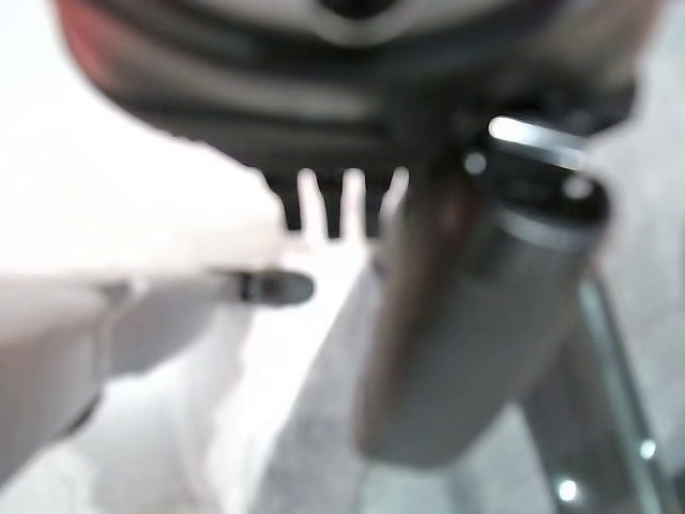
Measured from the camera, the surface at (399, 283) is 8.0 cm away.
Measured from the camera, the surface at (426, 122) is 5.0 cm away.
Measured from the camera, the surface at (412, 342) is 8.3 cm away.
Measured from the camera, the surface at (450, 404) is 9.4 cm away.
Measured from the camera, the surface at (223, 120) is 5.3 cm away.
Measured from the camera, the surface at (420, 180) is 6.1 cm away.
